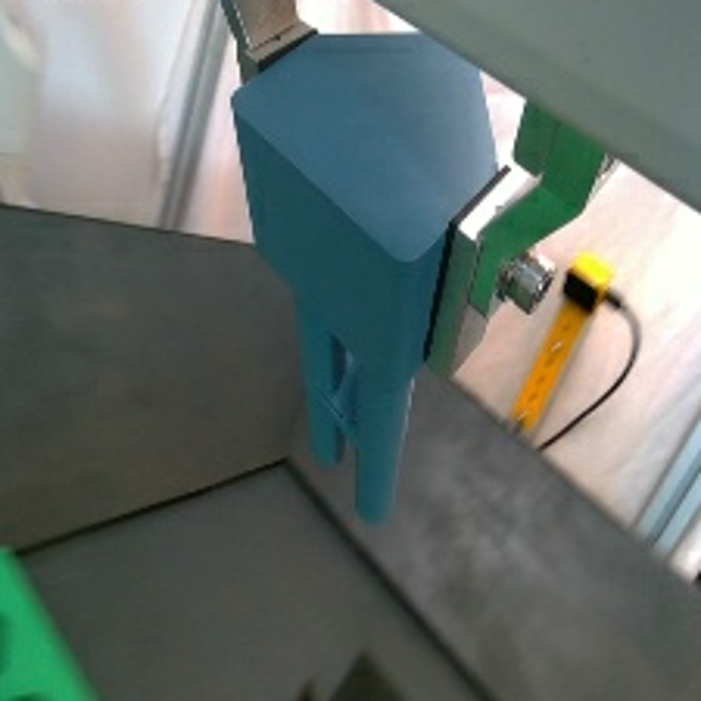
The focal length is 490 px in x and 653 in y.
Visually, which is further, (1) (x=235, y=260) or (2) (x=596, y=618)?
(1) (x=235, y=260)

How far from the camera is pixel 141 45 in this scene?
3.053 feet

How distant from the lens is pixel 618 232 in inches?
24.25

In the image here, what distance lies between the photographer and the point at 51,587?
358mm

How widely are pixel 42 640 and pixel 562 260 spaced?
630 millimetres

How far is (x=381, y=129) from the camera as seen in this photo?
12.3cm

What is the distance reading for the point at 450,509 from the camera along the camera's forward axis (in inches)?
22.08

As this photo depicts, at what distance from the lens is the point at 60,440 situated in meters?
0.39

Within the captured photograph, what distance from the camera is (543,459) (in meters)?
0.58

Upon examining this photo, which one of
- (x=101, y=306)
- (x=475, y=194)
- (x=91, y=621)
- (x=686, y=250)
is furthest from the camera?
(x=686, y=250)

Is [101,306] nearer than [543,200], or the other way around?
[543,200]

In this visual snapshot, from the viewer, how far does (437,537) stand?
0.55 meters

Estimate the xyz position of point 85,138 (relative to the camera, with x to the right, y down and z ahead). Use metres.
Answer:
(-0.503, -0.302, 0.902)

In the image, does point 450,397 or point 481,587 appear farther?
point 450,397

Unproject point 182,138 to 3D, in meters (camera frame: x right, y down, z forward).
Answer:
(-0.346, -0.327, 0.989)

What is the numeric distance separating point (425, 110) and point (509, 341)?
599mm

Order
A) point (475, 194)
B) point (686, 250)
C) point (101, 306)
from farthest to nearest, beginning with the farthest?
point (686, 250)
point (101, 306)
point (475, 194)

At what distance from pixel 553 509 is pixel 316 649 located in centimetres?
29.0

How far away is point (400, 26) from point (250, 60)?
751 mm

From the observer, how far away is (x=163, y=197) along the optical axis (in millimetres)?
1033

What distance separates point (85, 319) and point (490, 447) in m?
0.45

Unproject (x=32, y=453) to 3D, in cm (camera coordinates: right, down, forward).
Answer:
(-25.2, 6.1, 37.3)

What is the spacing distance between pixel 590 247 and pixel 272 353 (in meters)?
0.42
